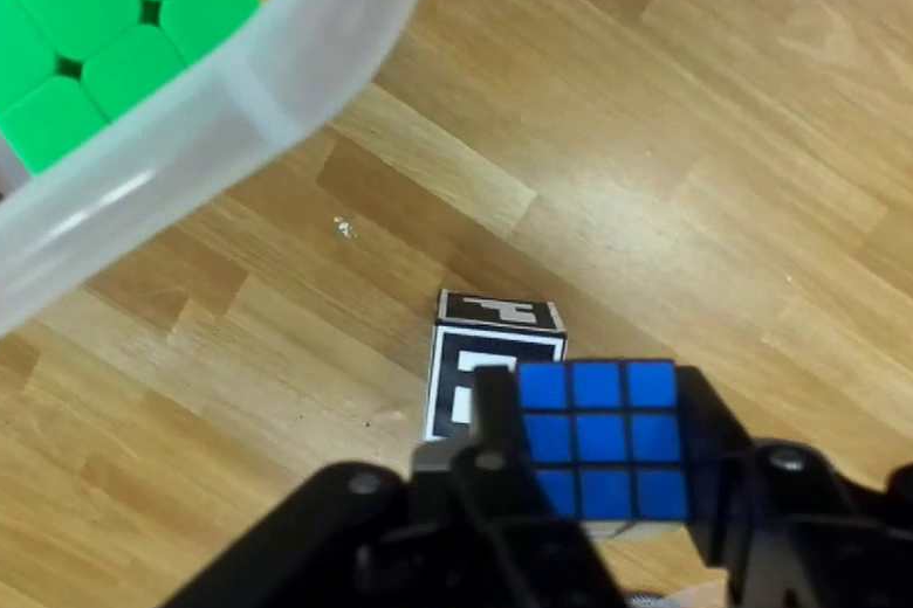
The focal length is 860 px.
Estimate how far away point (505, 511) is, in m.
0.113
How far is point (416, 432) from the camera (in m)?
0.433
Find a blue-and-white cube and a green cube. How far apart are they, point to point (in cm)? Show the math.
Blue-and-white cube: pixel (595, 402), depth ≈ 15.5 cm
Green cube: pixel (54, 119), depth ≈ 16.1 cm
Difference across the image ≈ 11.3 cm
Depth difference = 16.1 − 15.5 = 0.6 cm
Total distance = √(difference across the image² + depth difference²) = √(11.3² + 0.6²) = 11.3 cm
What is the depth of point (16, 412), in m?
0.429
